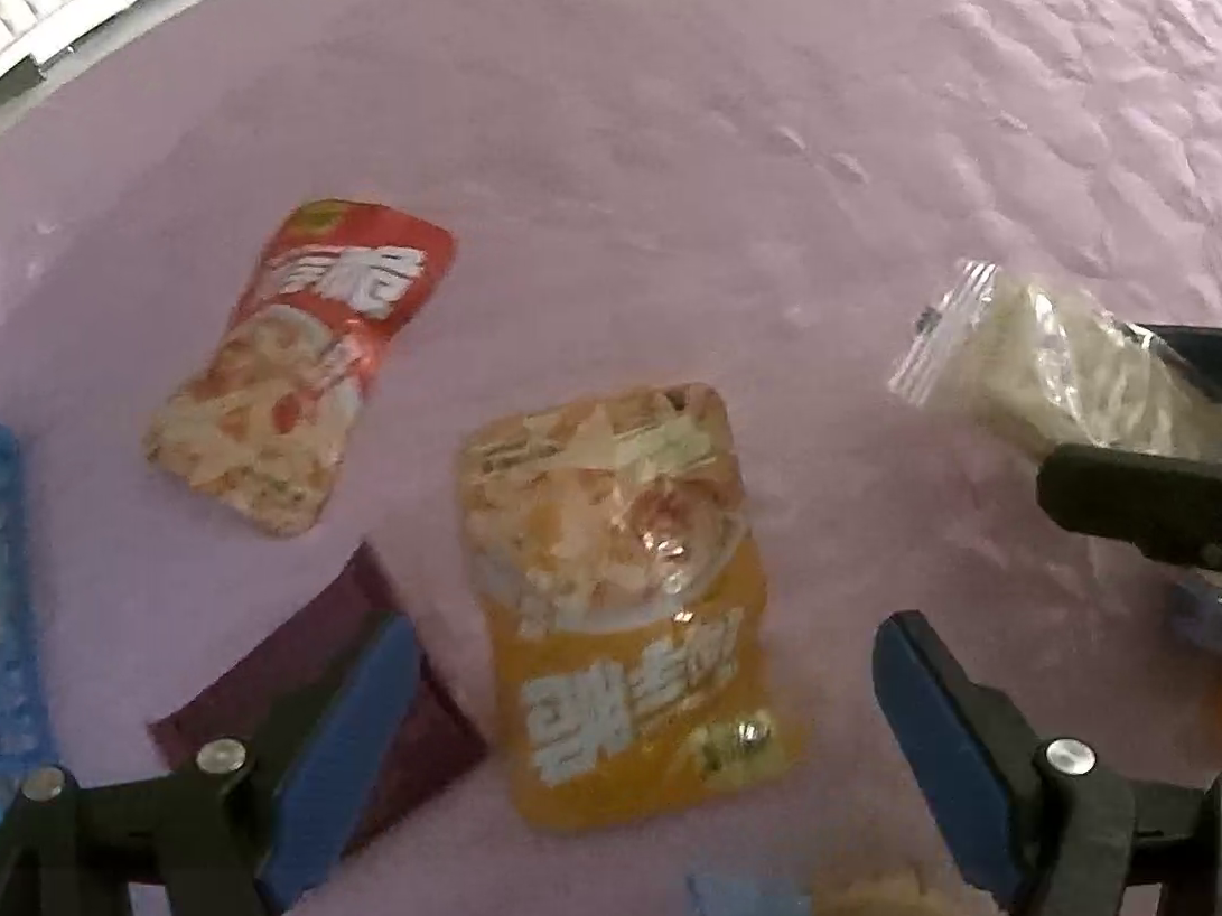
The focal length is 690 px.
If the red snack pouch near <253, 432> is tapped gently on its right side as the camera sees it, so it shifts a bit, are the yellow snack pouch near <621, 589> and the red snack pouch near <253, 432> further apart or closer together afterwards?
further apart
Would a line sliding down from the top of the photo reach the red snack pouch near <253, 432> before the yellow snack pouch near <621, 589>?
yes
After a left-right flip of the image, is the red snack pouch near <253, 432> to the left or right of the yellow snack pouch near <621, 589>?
right
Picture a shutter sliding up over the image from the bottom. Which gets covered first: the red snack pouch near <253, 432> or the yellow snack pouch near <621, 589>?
the yellow snack pouch
